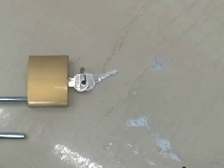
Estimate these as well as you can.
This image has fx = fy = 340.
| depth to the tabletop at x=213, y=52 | 41 centimeters |
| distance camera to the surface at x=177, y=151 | 38 centimeters |
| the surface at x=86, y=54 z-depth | 40 centimeters |
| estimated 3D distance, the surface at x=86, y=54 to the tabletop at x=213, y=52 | 15 centimeters |
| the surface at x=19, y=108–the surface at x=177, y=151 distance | 18 centimeters |
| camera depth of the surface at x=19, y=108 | 37 centimeters |
